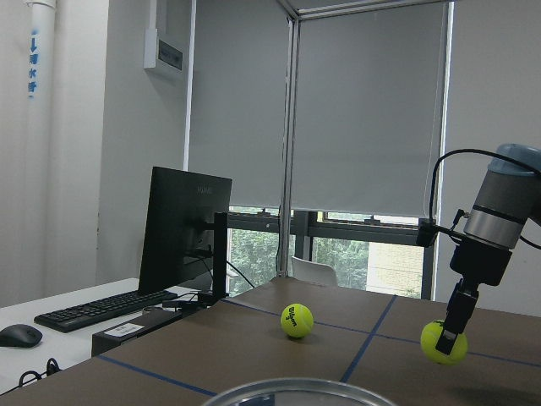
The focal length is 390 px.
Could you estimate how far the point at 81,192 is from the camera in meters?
2.225

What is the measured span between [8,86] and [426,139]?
249.9 centimetres

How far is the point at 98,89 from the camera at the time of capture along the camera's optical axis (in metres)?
2.179

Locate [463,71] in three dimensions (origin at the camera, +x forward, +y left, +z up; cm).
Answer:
(224.9, -110.9, 76.5)

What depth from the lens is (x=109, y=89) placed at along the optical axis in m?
2.206

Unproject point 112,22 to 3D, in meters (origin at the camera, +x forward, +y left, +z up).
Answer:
(2.194, 0.884, 1.021)

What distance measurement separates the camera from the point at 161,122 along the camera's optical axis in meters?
2.616

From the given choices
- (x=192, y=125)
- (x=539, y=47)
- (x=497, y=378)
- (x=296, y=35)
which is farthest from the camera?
(x=192, y=125)

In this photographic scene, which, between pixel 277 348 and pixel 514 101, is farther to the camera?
pixel 514 101

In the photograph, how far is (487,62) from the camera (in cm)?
220.2

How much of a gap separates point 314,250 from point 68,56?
203.6cm

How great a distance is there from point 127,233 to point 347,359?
195.7 cm

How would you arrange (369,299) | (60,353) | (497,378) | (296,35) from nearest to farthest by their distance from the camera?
1. (497,378)
2. (60,353)
3. (369,299)
4. (296,35)

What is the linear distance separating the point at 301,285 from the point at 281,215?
9.83 inches

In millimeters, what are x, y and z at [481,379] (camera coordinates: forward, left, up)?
(672, -362, -300)

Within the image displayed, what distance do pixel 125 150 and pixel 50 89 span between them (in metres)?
0.527

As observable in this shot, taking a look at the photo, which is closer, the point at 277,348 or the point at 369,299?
the point at 277,348

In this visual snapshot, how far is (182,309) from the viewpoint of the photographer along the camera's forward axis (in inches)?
46.41

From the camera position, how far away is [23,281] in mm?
2275

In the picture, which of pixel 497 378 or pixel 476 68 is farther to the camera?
pixel 476 68

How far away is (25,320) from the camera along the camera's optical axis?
1.098 m

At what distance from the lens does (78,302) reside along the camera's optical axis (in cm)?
129.9

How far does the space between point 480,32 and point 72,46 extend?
2.321 meters
